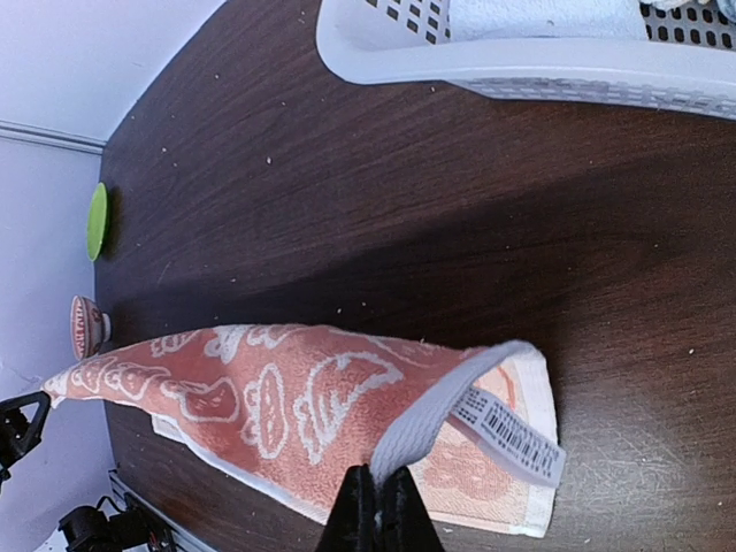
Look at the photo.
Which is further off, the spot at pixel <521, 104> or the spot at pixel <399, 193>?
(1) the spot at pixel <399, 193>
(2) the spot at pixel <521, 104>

1

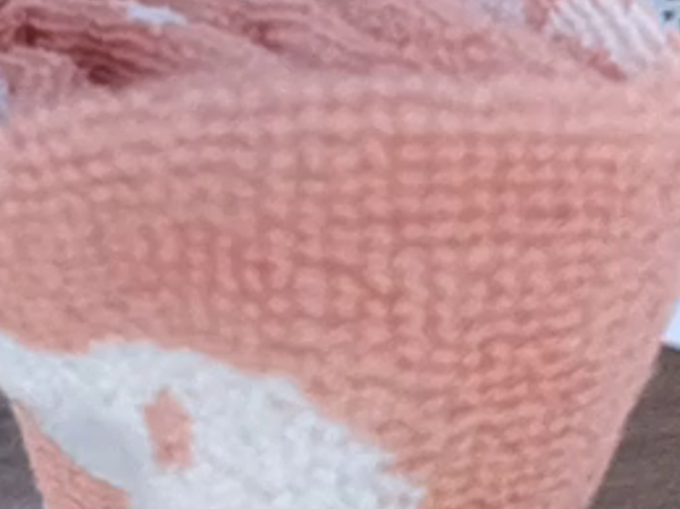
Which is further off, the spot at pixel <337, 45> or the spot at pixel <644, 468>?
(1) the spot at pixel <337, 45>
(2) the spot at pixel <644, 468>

2

